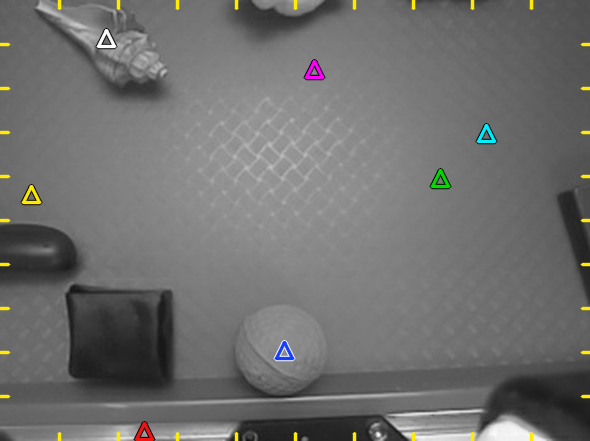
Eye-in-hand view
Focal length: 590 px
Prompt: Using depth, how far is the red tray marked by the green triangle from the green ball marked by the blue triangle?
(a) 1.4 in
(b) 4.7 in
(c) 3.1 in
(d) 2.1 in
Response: (b)

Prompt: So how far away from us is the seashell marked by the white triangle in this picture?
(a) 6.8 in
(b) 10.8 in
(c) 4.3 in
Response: (b)

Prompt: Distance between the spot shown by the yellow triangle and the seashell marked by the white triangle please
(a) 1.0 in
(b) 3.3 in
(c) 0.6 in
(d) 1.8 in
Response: (b)

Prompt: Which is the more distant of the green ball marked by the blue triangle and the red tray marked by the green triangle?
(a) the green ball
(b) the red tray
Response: (b)

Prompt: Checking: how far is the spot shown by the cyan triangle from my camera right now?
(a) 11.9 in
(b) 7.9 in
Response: (a)

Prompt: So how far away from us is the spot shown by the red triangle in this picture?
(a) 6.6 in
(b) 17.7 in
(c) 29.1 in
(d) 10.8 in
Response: (d)

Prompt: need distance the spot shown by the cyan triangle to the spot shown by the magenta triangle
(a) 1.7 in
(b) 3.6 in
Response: (b)

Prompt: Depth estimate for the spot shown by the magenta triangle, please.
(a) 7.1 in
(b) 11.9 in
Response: (b)

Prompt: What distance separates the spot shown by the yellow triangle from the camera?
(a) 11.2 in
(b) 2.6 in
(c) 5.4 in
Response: (a)

